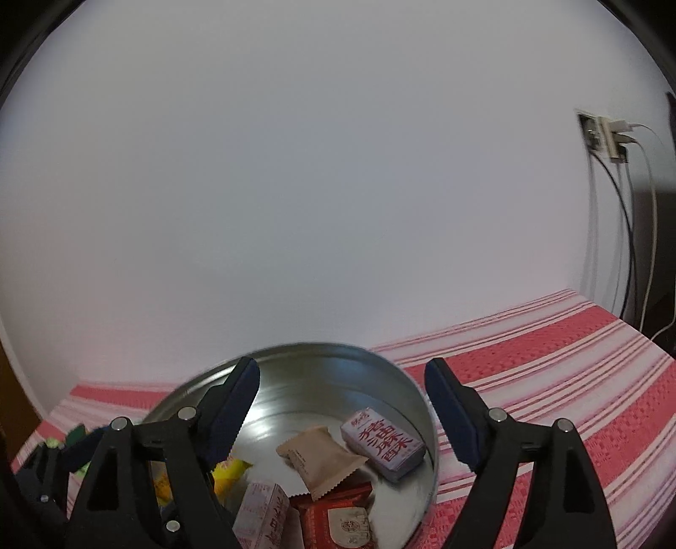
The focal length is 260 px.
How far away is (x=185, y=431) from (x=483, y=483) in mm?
87

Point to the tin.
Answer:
(418, 400)

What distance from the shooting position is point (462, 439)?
70mm

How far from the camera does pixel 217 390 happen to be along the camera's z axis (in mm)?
83

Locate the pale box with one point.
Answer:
[382,443]

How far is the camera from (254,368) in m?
0.102

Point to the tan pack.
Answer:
(320, 460)

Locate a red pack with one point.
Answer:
(338, 519)

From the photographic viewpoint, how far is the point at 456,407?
0.078 metres

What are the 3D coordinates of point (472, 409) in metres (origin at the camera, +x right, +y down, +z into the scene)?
(0.046, 0.043, 0.073)

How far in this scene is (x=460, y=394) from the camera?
0.082m

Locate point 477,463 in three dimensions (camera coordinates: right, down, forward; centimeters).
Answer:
(4.2, 5.5, 5.6)

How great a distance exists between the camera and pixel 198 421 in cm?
6.7

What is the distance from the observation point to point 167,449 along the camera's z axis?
0.168 feet

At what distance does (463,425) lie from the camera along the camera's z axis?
0.071 m
